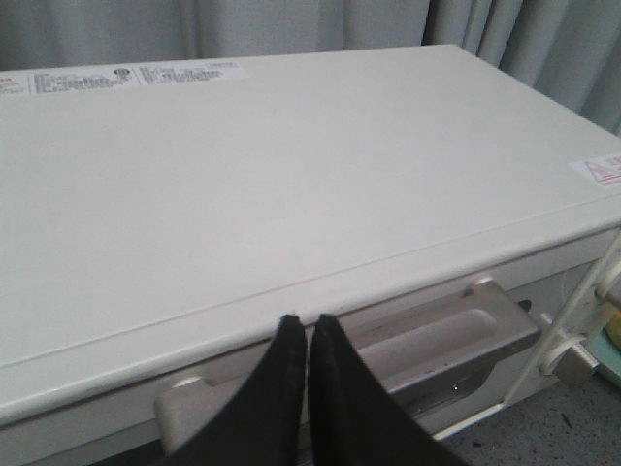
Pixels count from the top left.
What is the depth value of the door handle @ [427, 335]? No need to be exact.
16 centimetres.
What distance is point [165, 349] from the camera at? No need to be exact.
13 centimetres.
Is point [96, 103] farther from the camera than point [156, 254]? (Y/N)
Y.
